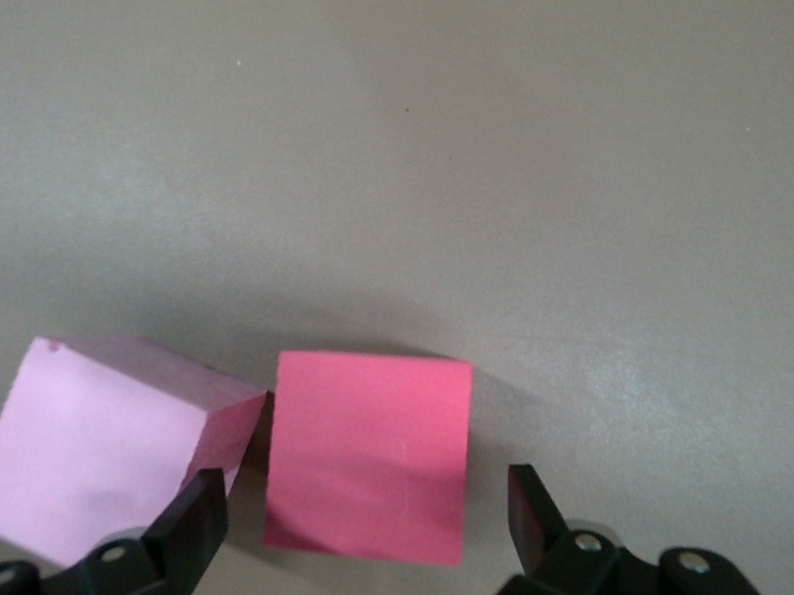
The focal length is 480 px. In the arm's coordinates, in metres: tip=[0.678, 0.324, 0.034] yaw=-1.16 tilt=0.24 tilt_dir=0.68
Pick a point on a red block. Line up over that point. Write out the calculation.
Red block: pixel (369, 453)
Going straight down, the gripper lands at: (368, 474)
Offset right in the picture ≈ 0.003 m
Offset up in the picture ≈ 0.013 m
Picture right, in the arm's axes = (cos(yaw), sin(yaw)) = (cos(-1.16), sin(-1.16)) = (0.399, -0.917)
Picture up, in the arm's axes = (-sin(yaw), cos(yaw)) = (0.917, 0.399)
Move = offset right * picture right + offset up * picture up = 0.003 * (0.399, -0.917) + 0.013 * (0.917, 0.399) = (0.013, 0.002) m
New position = tip + move = (0.678, 0.324) + (0.013, 0.002) = (0.691, 0.326) m
Distance to move = sqrt(0.013^2 + 0.002^2) = 0.013 m
Lined up to begin with (within 0.02 m)? 0.013 < 0.02, so yes
